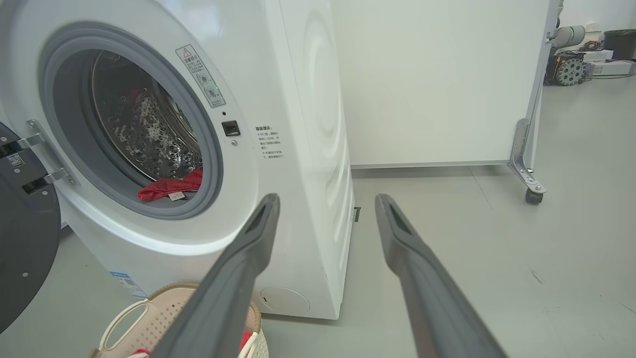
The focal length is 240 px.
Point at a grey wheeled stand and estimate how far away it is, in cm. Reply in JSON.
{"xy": [535, 190], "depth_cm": 69.9}
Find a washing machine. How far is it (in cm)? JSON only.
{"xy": [149, 65], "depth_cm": 29.9}
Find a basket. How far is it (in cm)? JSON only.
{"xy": [164, 304], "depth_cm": 51.5}
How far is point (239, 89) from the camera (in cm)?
28.2
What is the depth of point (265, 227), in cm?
8.9
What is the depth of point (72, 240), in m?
1.01
